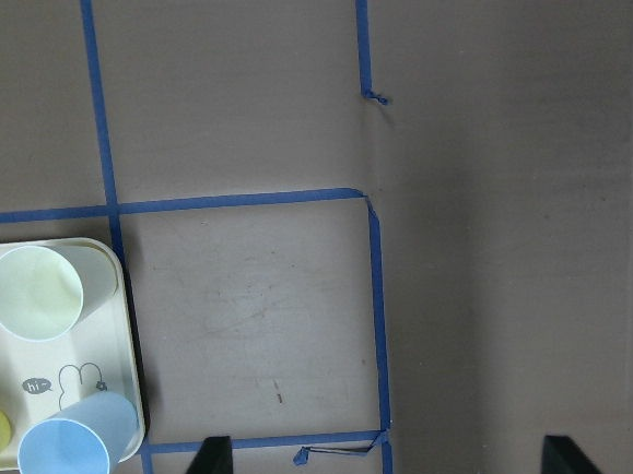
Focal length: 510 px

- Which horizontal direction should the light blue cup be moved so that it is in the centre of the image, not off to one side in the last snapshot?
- right
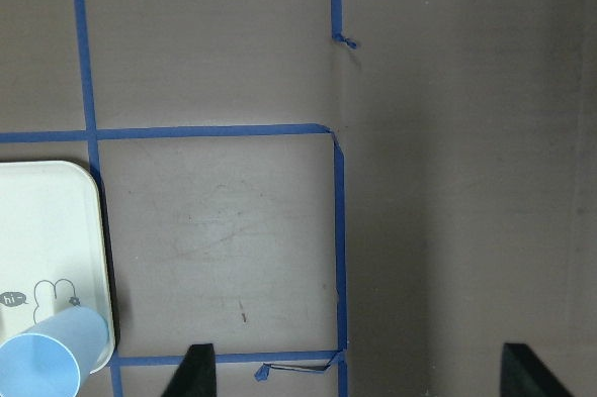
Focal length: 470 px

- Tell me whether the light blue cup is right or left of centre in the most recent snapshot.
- left
